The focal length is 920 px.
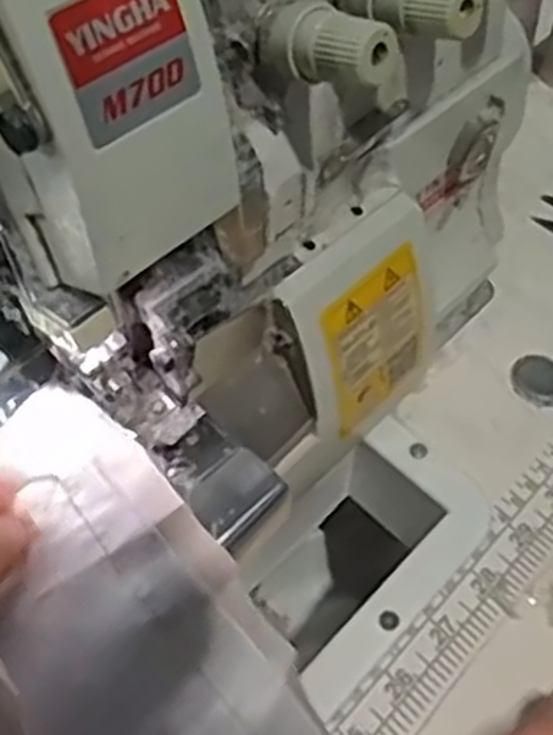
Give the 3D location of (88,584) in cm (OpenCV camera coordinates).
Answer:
(-4.7, 5.2, 24.3)

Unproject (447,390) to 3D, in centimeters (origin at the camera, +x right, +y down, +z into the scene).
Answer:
(7.6, 0.9, 41.5)

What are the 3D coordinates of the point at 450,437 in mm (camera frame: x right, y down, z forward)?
(73, 28, 400)

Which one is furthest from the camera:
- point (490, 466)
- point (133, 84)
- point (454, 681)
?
point (490, 466)

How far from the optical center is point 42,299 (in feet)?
0.783

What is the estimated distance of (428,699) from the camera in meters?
0.344

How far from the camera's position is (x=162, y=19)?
0.647 feet

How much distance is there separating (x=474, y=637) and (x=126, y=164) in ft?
0.757

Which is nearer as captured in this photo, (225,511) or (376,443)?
(225,511)

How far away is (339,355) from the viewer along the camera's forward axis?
12.94 inches

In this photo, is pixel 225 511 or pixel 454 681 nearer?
pixel 225 511

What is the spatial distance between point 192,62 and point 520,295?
11.16 inches

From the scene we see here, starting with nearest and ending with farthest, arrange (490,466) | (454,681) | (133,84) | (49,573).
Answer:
(133,84) < (49,573) < (454,681) < (490,466)

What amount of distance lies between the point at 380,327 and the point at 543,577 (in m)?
0.116

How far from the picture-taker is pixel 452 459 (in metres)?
0.393

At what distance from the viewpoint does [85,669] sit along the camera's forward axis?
0.777ft

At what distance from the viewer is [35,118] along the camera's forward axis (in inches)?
7.49

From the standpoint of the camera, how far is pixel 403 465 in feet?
1.287

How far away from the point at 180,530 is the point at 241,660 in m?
0.043

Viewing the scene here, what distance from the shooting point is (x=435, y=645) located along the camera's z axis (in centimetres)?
35.4

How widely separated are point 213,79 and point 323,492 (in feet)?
0.858
